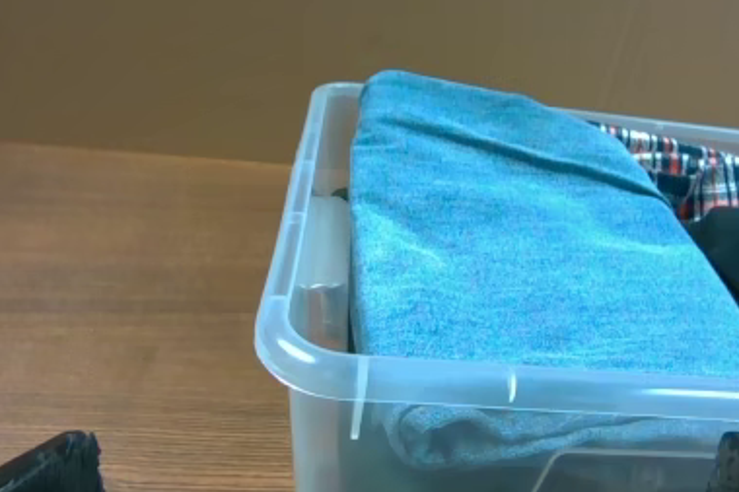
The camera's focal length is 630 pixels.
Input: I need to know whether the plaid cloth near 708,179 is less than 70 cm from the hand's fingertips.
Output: Yes.
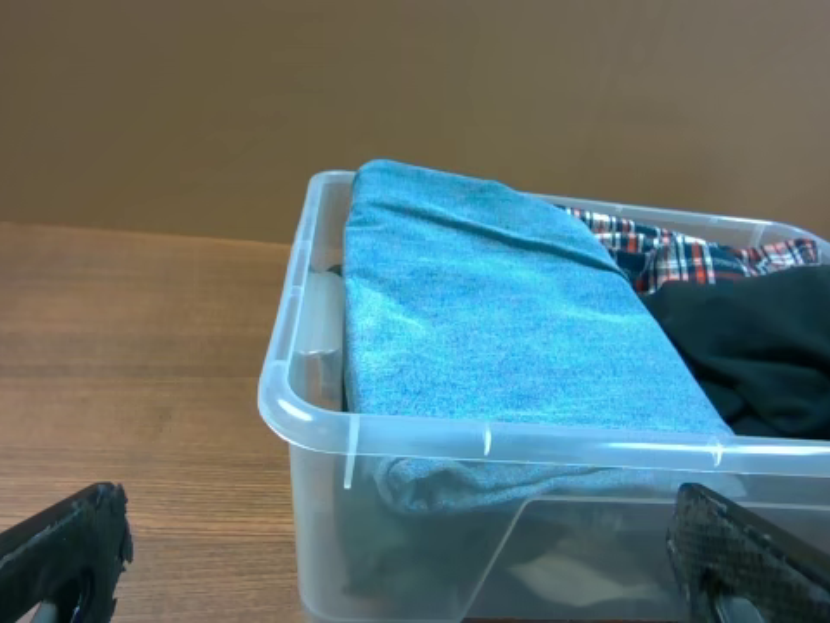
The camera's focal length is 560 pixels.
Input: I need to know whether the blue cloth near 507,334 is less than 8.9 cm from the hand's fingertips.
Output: No.
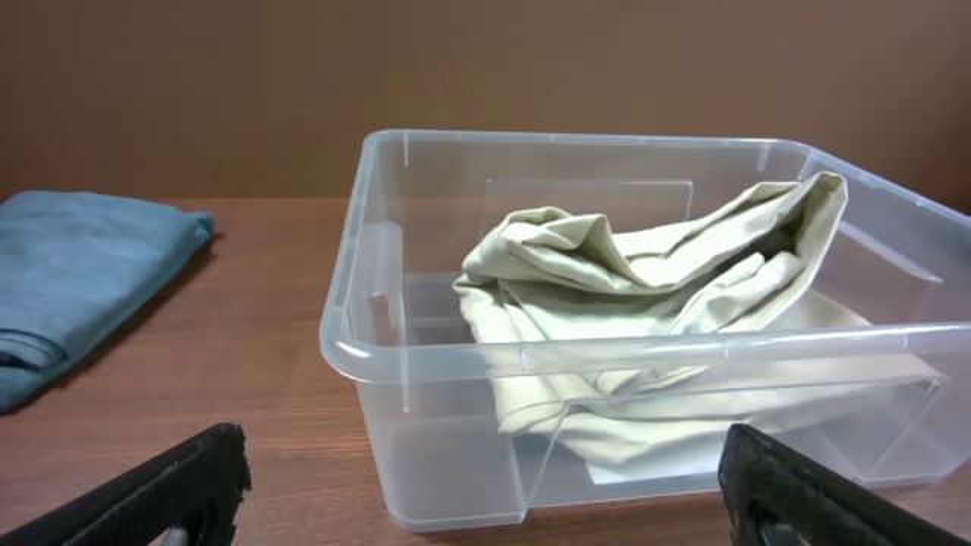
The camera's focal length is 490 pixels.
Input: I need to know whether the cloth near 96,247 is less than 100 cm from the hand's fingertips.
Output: Yes.
